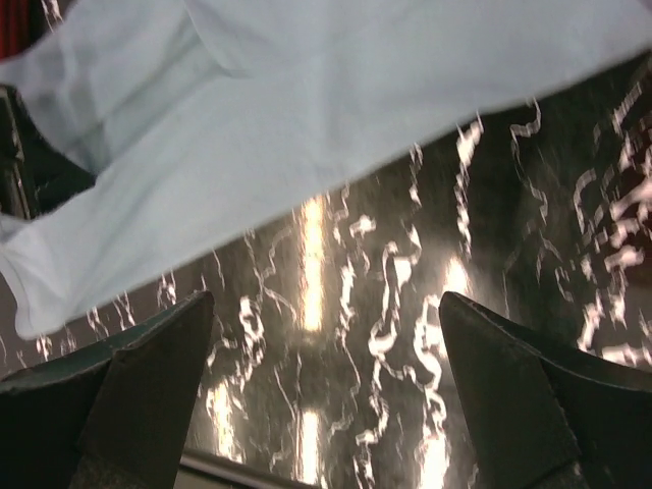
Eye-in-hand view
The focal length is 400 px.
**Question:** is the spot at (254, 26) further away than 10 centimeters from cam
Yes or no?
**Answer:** Yes.

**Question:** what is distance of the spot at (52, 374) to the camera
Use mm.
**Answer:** 74

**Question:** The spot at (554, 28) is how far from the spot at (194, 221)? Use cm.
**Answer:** 32.3

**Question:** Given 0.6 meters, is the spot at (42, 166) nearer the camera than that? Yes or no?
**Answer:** Yes.

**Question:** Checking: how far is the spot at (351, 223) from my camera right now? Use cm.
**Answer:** 33.5

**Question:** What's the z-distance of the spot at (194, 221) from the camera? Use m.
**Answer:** 0.377

